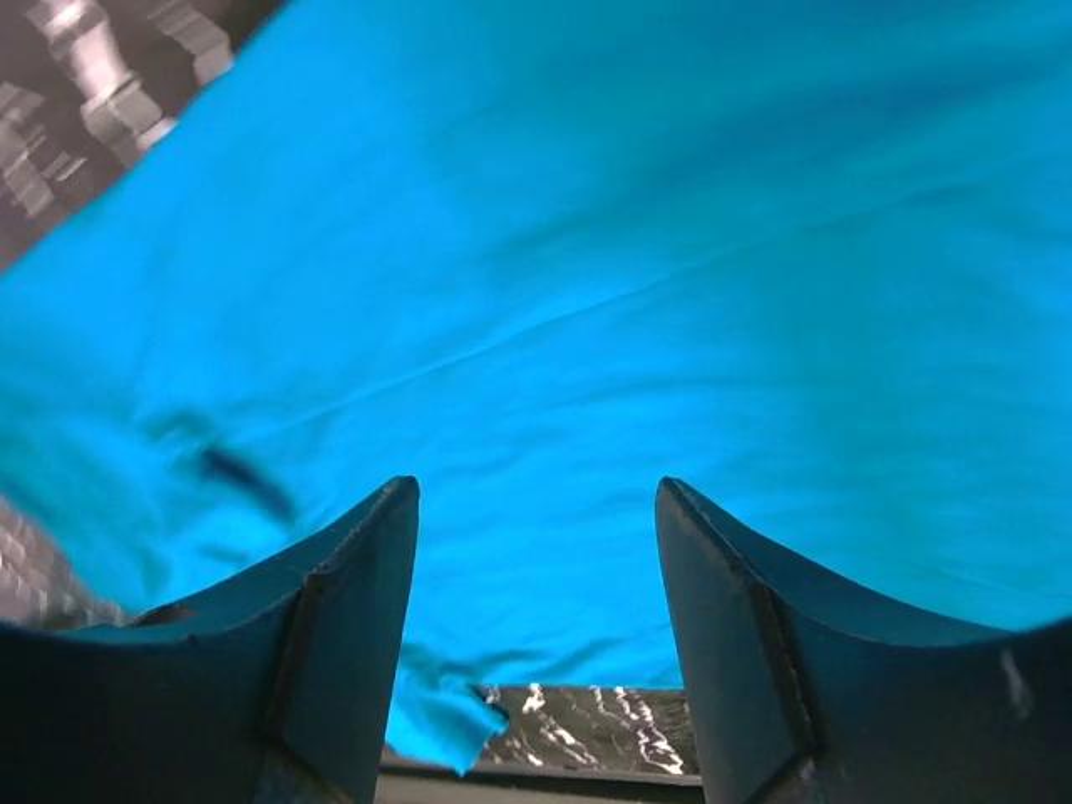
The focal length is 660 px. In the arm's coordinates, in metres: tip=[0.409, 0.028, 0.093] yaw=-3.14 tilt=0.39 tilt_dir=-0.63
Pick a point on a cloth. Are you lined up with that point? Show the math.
Cloth: at (593, 250)
Where the gripper would land: (612, 330)
Offset right in the picture ≈ -0.007 m
Offset up in the picture ≈ 0.025 m
Picture right, in the arm's axes = (cos(yaw), sin(yaw)) = (cos(-3.14), sin(-3.14)) = (-1.000, -0.002)
Picture up, in the arm's axes = (-sin(yaw), cos(yaw)) = (0.002, -1.000)
Move = offset right × picture right + offset up × picture up = -0.007 × (-1.000, -0.002) + 0.025 × (0.002, -1.000) = (0.007, -0.025) m
Goal = tip + move = (0.409, 0.028) + (0.007, -0.025) = (0.416, 0.003) m
Distance to move = √(0.007² + (-0.025)²) = 0.026 m
Lined up (within 0.02 m)? 0.026 ≥ 0.02, so no
